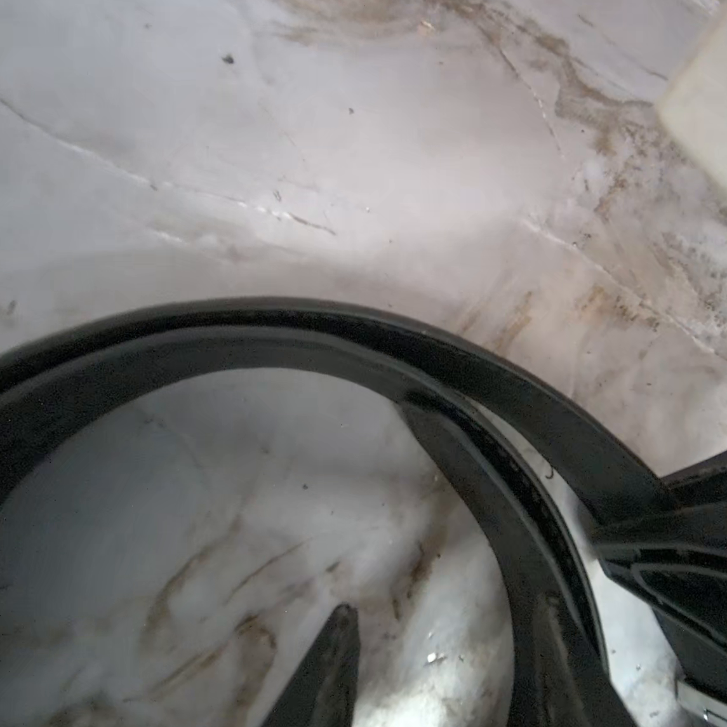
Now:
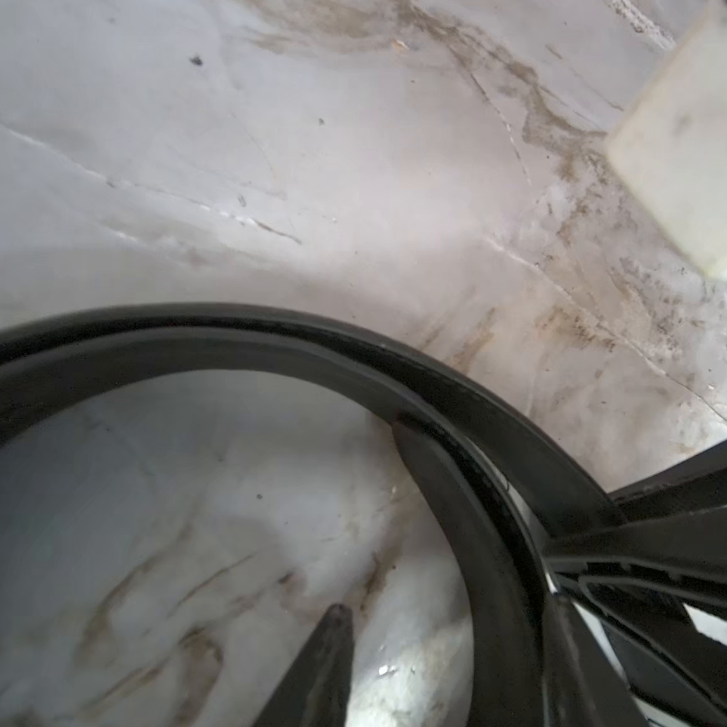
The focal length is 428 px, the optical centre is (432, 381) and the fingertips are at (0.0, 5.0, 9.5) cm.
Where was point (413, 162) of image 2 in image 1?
[444, 146]
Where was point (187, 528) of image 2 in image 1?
[238, 519]
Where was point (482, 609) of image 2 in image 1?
[518, 601]
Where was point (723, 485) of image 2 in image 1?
out of view
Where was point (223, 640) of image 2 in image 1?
[276, 627]
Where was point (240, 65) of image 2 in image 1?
[271, 60]
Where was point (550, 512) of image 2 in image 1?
[597, 498]
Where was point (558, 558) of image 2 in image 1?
[608, 545]
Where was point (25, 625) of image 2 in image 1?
[93, 612]
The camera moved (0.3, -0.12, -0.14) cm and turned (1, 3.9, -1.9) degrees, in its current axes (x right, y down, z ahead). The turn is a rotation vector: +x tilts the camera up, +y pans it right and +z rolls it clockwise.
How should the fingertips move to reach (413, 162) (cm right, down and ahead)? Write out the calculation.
Match in image 1: (444, 146)
Lens distortion: small
Corrected for the turn = (444, 146) rotated by (-1, -3.9, 1.9) degrees = (422, 156)
Shift in x = 422 − 413 = 9 px, too small to triangulate
Depth by eye ≈ 14.0 cm
Right of the camera ≈ -0.6 cm
Down from the camera ≈ -6.7 cm
Offset = (right, down, depth) − fingertips = (-0.6, -6.7, 14.0) − (0.0, 5.0, 9.5) = (-0.6, -11.7, 4.5) cm
Is that point where the fingertips would close? no
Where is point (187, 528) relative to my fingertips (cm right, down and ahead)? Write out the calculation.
Match in image 1: (238, 519)
Lens distortion: small
Corrected for the turn = (238, 519) rotated by (-1, -3.9, 1.9) degrees = (196, 525)
Shift in x = 196 − 187 = 9 px, too small to triangulate
Depth by eye ≈ 10.3 cm
Right of the camera ≈ -5.9 cm
Down from the camera ≈ 3.3 cm
Offset = (right, down, depth) − fingertips = (-5.9, 3.3, 10.3) − (0.0, 5.0, 9.5) = (-5.9, -1.7, 0.8) cm
Is that point where the fingertips would close? no
